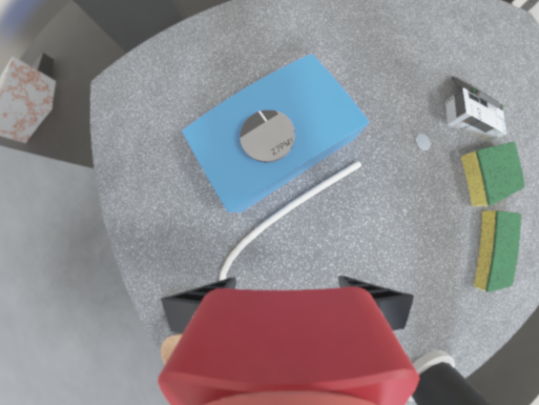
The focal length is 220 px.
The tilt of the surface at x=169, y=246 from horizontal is 0 deg.
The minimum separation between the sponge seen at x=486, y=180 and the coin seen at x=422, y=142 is 0.06 metres.
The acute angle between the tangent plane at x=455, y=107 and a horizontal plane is 90 deg.
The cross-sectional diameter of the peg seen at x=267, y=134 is 0.05 metres.
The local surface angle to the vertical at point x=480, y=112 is 90 deg.
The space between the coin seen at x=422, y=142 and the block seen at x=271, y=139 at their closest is 0.08 metres.
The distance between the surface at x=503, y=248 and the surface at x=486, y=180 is 0.10 metres.
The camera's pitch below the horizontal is 84 deg.
